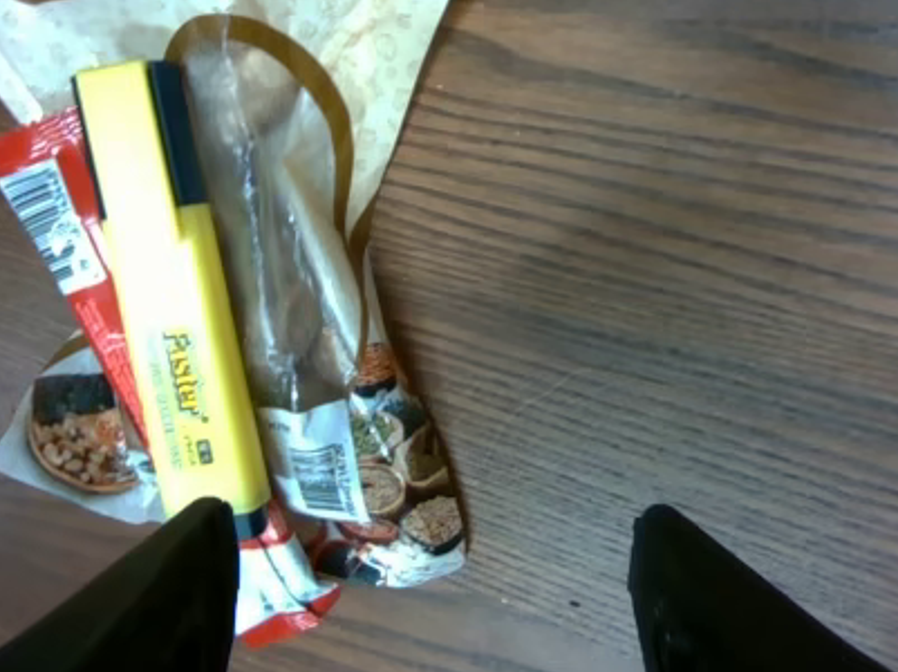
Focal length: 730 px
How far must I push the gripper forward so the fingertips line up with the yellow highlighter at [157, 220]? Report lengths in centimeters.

8.1 centimeters.

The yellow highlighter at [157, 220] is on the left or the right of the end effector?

Left.

